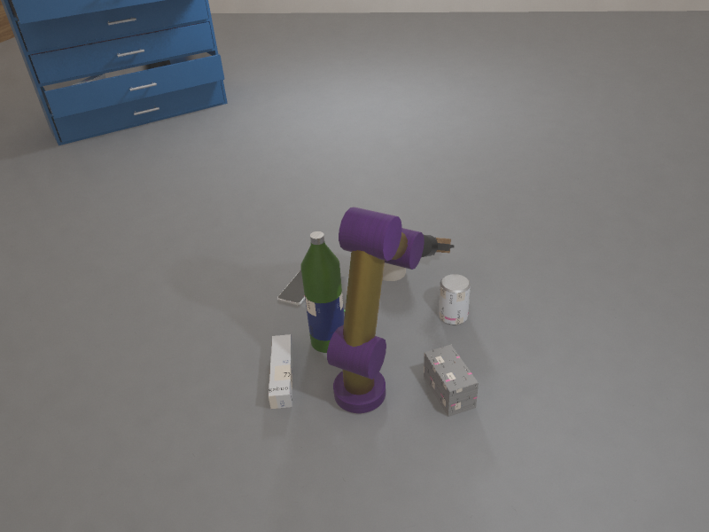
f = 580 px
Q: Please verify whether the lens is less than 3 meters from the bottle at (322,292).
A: yes
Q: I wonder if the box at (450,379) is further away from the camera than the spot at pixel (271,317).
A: no
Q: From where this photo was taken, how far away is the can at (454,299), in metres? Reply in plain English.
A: Depth: 1.41 meters.
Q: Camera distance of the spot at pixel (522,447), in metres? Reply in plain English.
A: I'd say 1.16 meters.
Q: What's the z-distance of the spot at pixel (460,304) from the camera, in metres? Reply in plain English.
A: It's 1.42 meters away.
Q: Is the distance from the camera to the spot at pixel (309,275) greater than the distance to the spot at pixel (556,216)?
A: no
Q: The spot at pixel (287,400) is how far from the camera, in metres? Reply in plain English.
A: About 1.26 meters.
